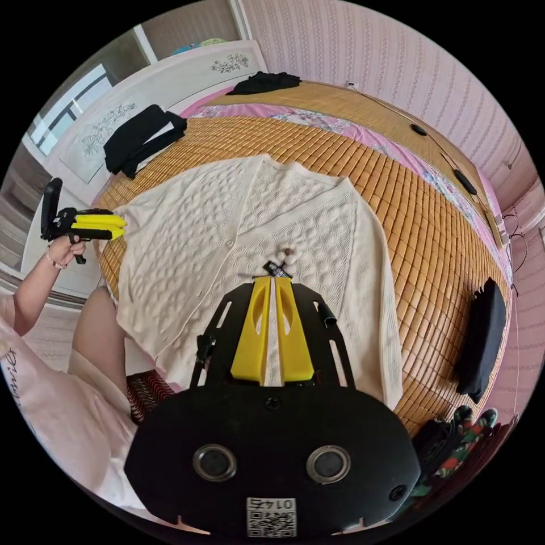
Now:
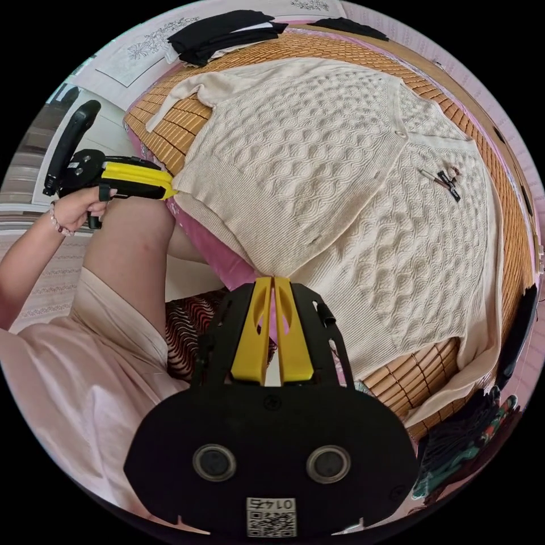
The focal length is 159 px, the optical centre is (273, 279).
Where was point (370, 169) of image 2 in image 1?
[196, 290]
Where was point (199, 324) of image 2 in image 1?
[153, 390]
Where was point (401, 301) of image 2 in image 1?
hidden
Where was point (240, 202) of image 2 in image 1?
[141, 322]
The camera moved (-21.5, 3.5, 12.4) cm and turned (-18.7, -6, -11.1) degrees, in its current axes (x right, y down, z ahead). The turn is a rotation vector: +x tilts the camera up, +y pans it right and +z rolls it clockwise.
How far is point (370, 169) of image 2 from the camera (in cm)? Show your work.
In image 1: (196, 290)
Lens distortion: too large to triangulate
Depth ≈ 14.1 cm
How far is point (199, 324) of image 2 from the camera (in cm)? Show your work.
In image 1: (153, 390)
Lens distortion: too large to triangulate
Depth ≈ 34.8 cm
